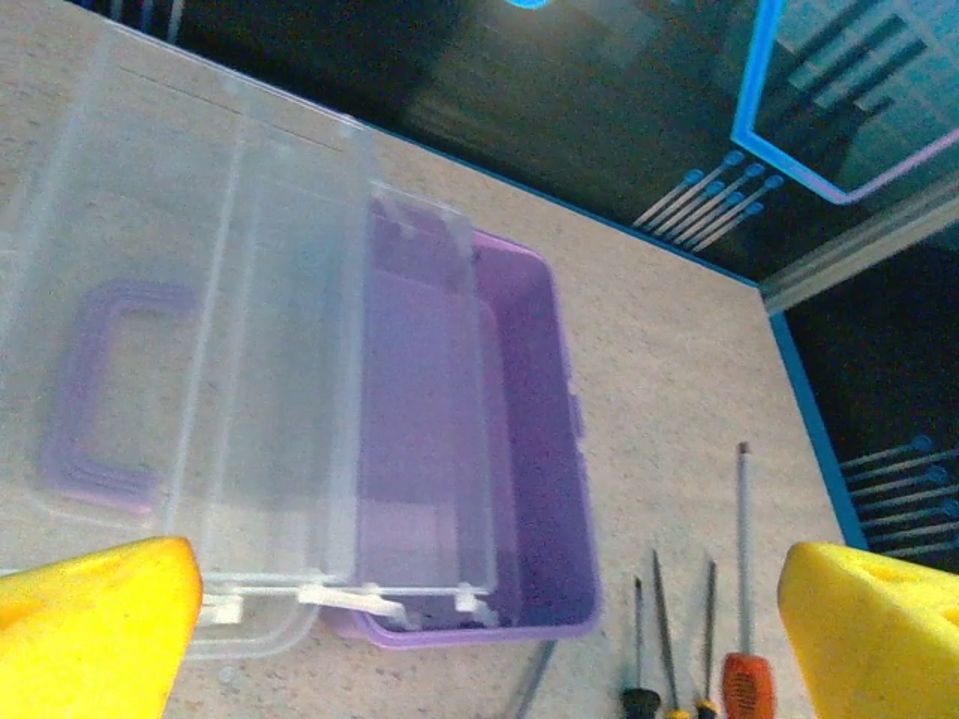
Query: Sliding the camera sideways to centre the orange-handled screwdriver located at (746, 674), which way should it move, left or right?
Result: right
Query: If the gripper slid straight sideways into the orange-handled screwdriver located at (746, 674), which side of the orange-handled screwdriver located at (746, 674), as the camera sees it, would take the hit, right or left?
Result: left
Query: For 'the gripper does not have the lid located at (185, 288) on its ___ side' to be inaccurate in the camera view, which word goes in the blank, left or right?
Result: left
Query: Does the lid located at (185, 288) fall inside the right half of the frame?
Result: no
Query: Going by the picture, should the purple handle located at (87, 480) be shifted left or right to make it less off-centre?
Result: right
